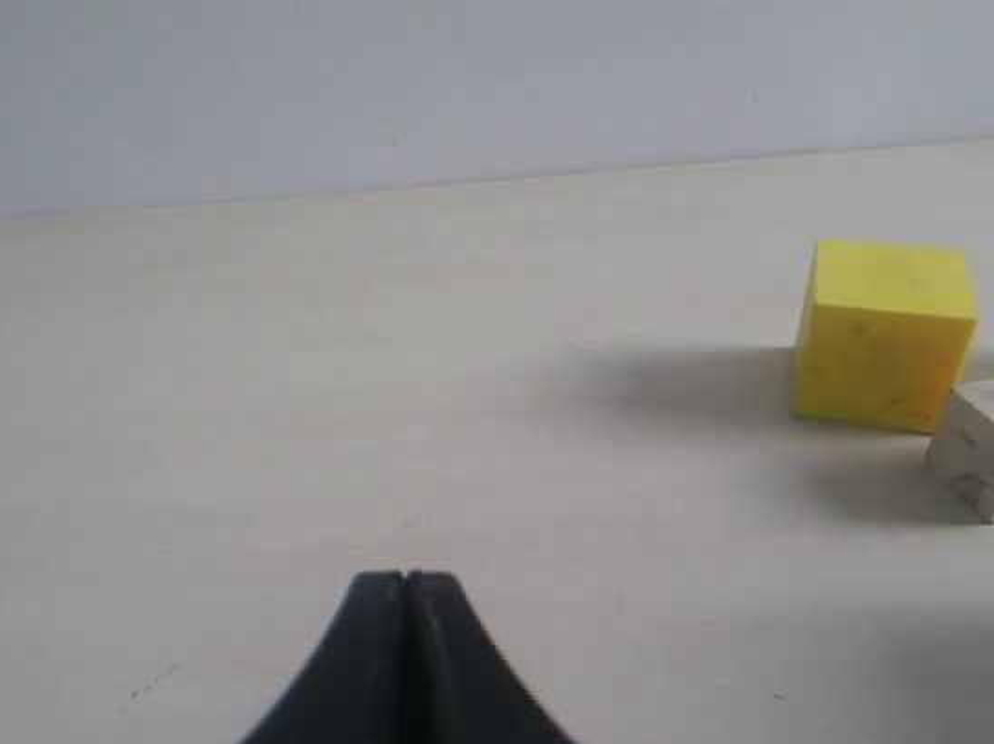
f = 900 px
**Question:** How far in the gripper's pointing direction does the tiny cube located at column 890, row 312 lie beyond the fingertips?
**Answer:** 25.5 cm.

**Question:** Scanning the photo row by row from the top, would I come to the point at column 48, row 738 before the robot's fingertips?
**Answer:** No.

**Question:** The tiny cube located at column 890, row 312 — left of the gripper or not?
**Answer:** No.

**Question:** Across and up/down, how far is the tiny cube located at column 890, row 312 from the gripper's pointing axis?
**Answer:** Right 19.4 cm; down 2.4 cm.

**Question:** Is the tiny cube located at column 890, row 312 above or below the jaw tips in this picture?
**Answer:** Above.

